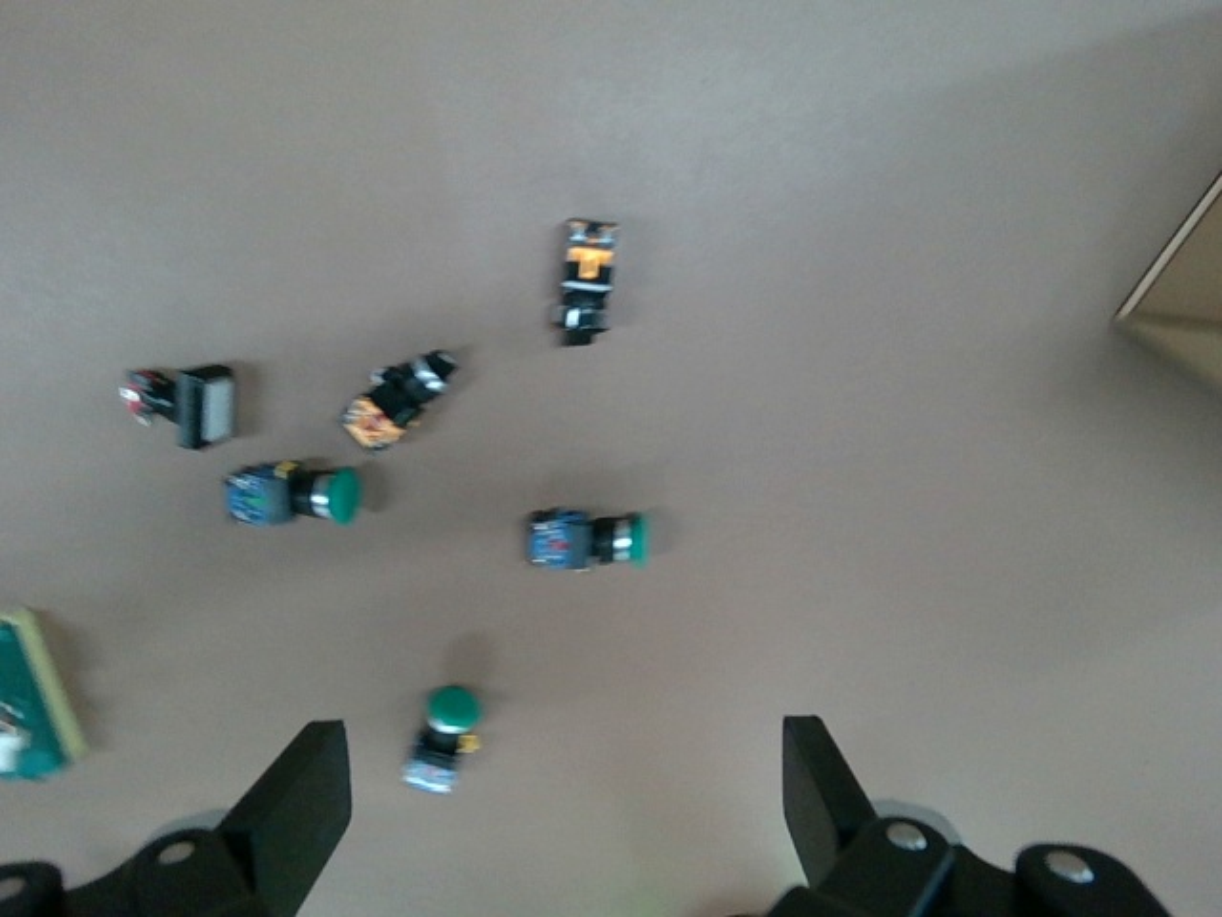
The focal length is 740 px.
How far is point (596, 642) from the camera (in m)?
0.553
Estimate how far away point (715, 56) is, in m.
0.437
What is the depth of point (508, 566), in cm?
53.1
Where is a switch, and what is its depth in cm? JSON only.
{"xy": [29, 698], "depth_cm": 51.5}
